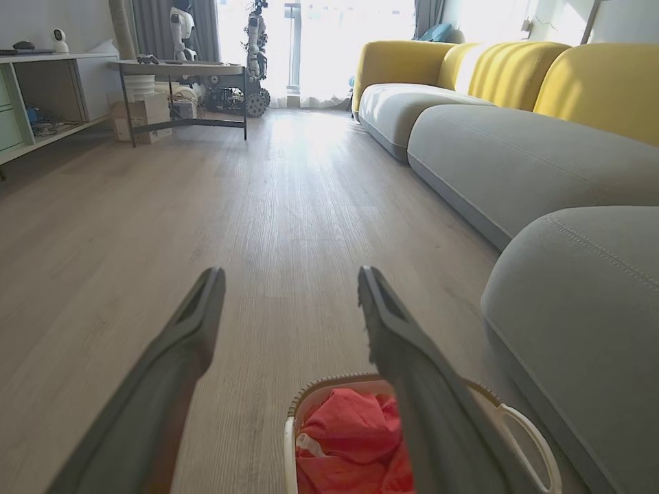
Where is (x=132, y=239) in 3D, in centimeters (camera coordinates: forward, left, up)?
(105.2, 64.9, 2.3)

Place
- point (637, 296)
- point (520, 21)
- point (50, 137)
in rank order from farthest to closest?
point (520, 21)
point (50, 137)
point (637, 296)

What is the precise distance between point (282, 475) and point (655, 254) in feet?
1.978

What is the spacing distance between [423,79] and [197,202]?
2291 mm

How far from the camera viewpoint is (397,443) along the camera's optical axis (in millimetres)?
429

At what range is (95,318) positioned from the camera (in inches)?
29.13

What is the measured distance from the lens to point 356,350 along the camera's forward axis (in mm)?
733

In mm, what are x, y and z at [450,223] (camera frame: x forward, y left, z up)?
(1332, -462, 92)

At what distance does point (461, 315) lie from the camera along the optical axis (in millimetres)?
867

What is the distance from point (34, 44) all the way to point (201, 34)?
1765 millimetres

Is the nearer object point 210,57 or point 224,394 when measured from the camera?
point 224,394

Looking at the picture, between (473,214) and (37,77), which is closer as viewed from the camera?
(473,214)

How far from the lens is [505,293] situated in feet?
2.083

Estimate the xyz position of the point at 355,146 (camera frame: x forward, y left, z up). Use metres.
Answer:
(2.314, -0.172, 0.694)

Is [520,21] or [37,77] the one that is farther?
[520,21]

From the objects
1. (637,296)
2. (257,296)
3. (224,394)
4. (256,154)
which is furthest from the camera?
(256,154)

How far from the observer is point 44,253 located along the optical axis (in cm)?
95.1

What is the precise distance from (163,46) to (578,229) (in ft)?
11.753

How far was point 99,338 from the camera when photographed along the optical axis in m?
0.692

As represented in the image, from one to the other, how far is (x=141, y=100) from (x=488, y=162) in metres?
1.921

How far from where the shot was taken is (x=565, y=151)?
92.9 cm

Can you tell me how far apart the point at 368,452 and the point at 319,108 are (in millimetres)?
3842

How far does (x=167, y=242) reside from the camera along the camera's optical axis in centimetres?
105.3
